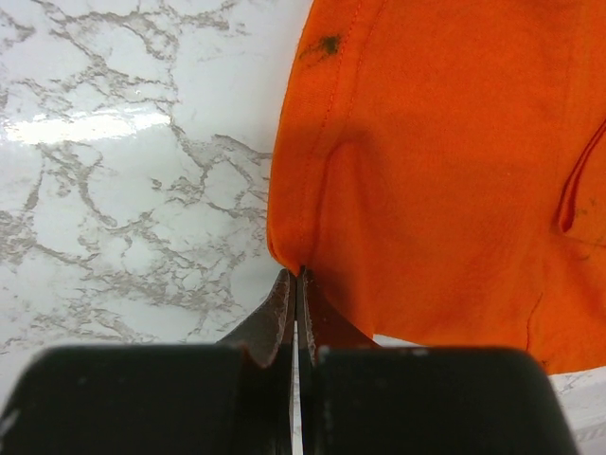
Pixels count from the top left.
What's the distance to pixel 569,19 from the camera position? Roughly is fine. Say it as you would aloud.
Thirteen centimetres.
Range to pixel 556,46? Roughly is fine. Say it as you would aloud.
Fourteen centimetres.
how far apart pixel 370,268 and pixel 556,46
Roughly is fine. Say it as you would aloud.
Eleven centimetres.
